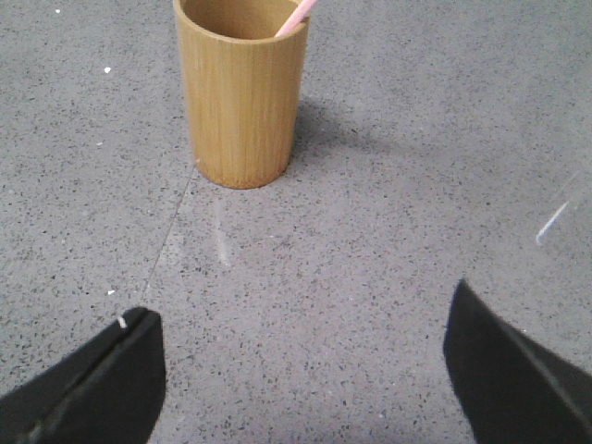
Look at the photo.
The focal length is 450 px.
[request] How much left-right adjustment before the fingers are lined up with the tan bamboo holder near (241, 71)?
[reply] Something like 3.4 cm left.
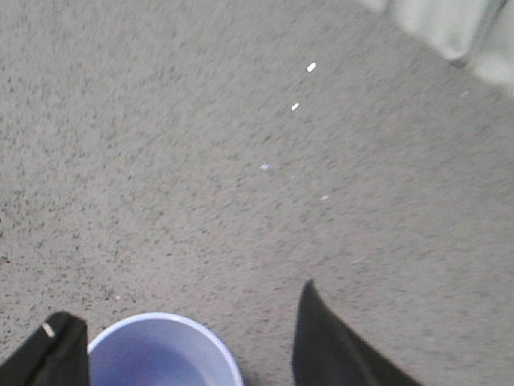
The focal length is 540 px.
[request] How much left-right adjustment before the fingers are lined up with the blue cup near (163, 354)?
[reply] Something like 1.2 cm left.
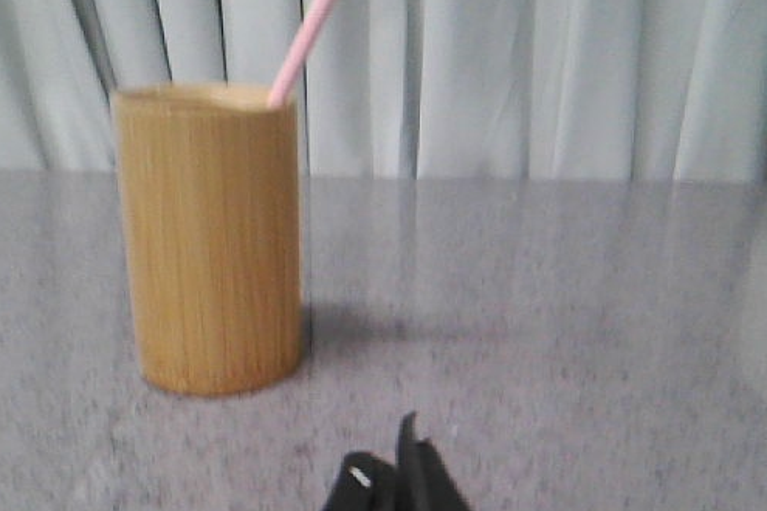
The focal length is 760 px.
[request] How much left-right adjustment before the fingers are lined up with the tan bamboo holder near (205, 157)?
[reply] Something like 7.6 cm left.
